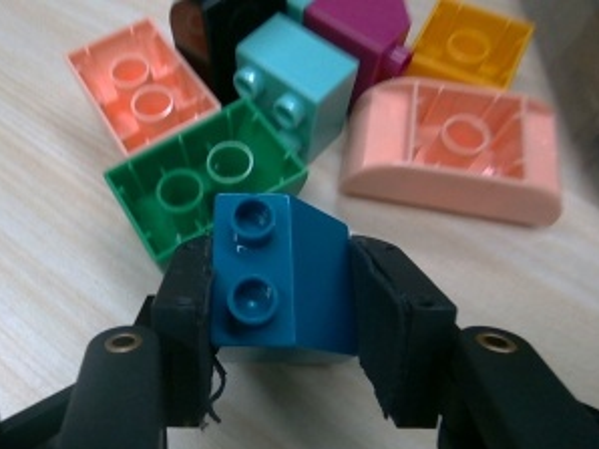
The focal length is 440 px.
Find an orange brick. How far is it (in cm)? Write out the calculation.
Location: (469, 39)
Edge pixels: (420, 34), (518, 65)
Span in the image = sqrt((518 - 420)**2 + (65 - 34)**2) = 103 px
True span ~ 3.1 cm
Depth = focal length * true span / span in the image = 440 * 3.1 / 103 = 13.2 cm
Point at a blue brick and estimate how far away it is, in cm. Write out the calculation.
Location: (280, 276)
Edge pixels: (283, 196), (283, 349)
Span in the image = 349 - 196 = 153 px
True span ~ 3.0 cm
Depth = focal length * true span / span in the image = 440 * 3.0 / 153 = 8.6 cm
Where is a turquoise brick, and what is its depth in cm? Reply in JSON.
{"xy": [296, 81], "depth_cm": 12.3}
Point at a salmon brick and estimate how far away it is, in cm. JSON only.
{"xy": [141, 85], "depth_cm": 13.7}
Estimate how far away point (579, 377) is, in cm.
11.8
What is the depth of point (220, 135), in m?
0.129
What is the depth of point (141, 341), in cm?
6.7
